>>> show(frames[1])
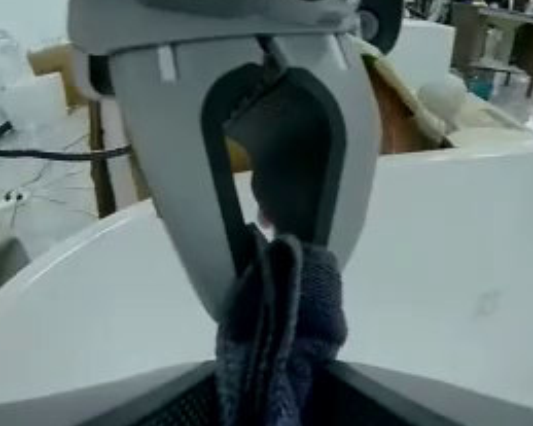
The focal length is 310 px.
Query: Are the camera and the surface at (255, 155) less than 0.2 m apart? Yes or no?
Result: Yes.
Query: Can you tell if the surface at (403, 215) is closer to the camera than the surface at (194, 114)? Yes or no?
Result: No.
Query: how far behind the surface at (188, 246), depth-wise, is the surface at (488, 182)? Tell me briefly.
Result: About 0.223 m.
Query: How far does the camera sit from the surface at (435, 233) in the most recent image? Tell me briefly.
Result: Approximately 0.350 m.
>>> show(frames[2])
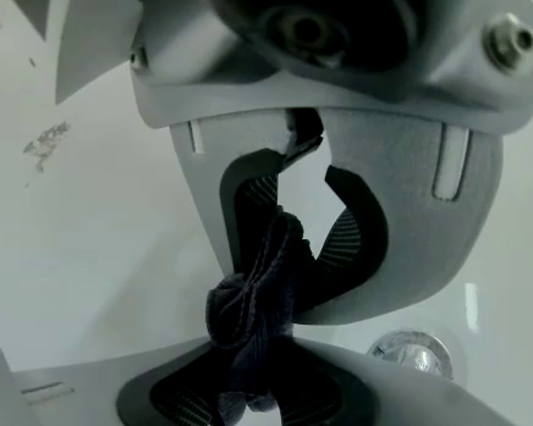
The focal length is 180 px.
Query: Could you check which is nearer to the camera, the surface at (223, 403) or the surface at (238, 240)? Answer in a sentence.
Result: I'd say the surface at (223, 403).
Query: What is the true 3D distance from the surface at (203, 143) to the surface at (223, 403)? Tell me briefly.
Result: Around 0.111 m, point to point.
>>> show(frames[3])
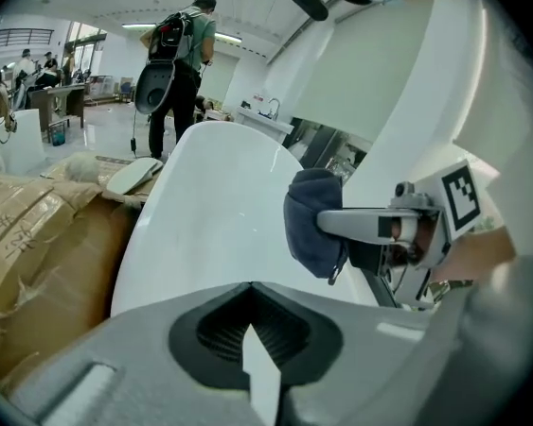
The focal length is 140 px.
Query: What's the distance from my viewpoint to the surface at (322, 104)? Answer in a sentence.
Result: Its depth is about 1.117 m.
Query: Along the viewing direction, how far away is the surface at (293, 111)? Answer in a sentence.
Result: The surface at (293, 111) sits about 1.634 m away.
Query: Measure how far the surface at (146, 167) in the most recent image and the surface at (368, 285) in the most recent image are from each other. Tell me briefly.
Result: roughly 1.097 m
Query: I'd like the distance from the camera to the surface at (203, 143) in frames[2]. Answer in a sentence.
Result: The depth is 0.075 m.
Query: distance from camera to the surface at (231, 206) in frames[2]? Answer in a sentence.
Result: It's 0.085 m away.
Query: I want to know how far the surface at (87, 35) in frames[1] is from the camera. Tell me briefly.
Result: 0.073 m.
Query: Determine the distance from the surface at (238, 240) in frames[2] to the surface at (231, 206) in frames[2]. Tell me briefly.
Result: About 0.019 m apart.
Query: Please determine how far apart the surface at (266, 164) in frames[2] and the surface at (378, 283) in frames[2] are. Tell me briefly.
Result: roughly 0.062 m
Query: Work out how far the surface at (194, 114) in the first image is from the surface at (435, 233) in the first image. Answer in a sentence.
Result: It comes to 0.351 m.
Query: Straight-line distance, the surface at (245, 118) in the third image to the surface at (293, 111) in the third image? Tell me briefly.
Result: Best guess: 0.932 m.
